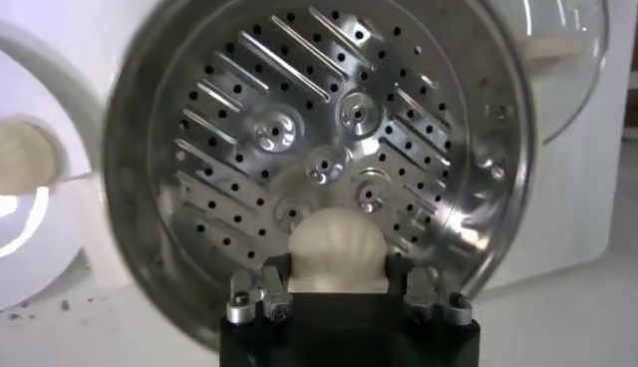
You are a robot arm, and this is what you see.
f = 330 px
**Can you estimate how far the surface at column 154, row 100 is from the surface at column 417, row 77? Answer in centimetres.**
approximately 21.2 cm

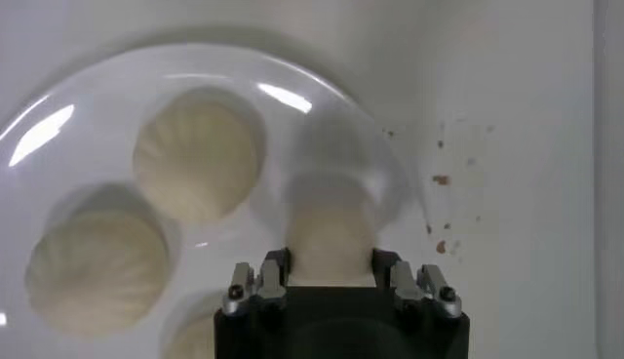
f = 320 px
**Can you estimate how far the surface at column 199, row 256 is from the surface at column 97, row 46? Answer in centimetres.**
approximately 17.4 cm

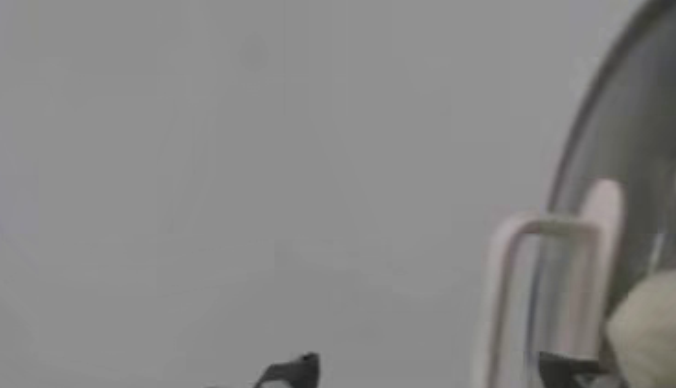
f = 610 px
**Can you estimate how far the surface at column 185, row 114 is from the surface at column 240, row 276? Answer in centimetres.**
approximately 14.9 cm

